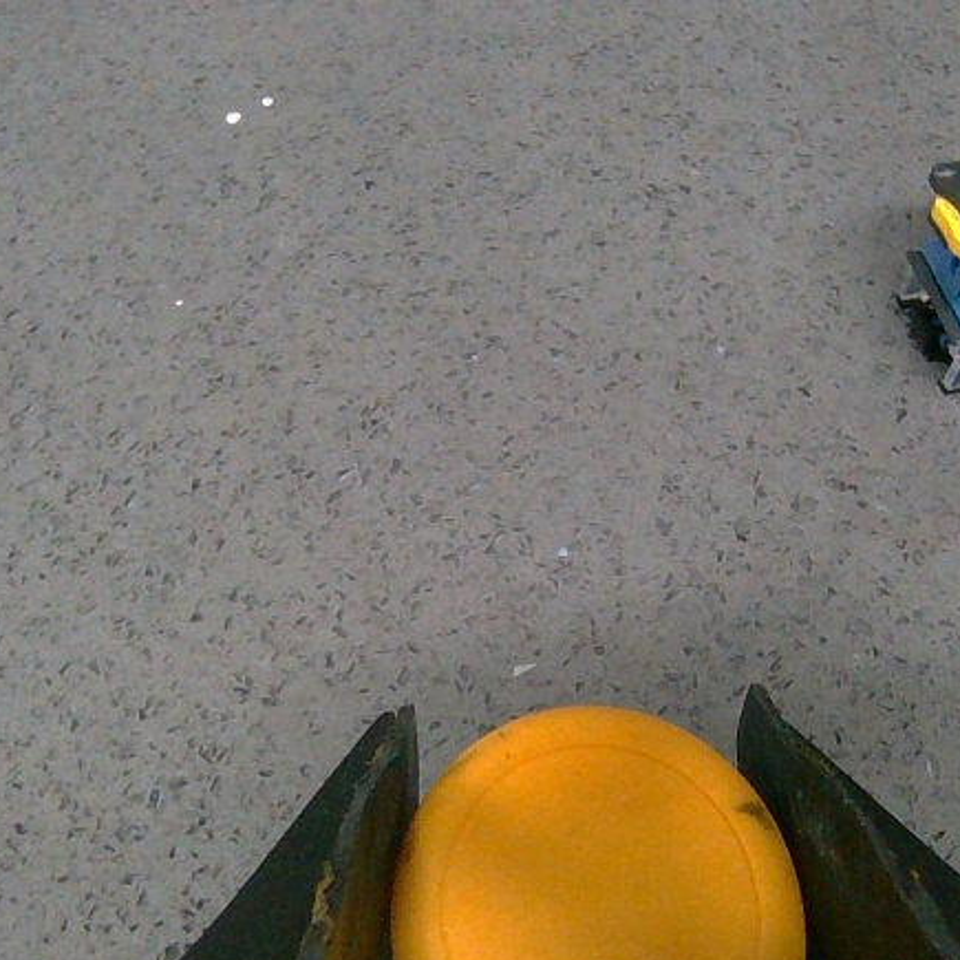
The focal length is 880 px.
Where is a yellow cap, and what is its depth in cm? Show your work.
Position in the image: (599, 903)
Edges: (396, 882), (795, 882)
Size in the image = 795 - 396 = 399 px
Real size ≈ 3.6 cm
Depth = focal length * real size / size in the image = 880 * 3.6 / 399 = 7.9 cm
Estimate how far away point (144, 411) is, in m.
0.22
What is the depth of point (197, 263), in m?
0.24
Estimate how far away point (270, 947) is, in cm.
6.4
